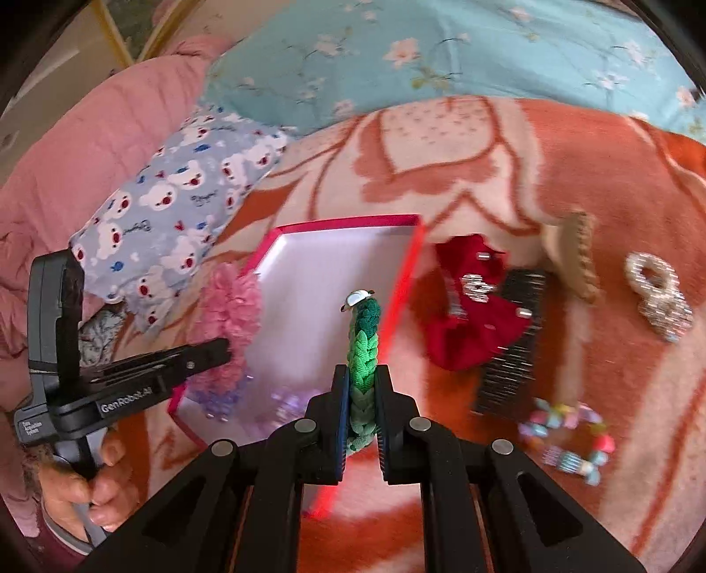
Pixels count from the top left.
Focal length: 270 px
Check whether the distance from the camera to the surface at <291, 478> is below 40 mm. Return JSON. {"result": false}
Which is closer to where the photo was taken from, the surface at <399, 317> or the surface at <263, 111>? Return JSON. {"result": "surface at <399, 317>"}
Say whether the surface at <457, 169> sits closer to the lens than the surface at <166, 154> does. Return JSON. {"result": true}
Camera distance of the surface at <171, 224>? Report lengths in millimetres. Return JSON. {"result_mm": 394}
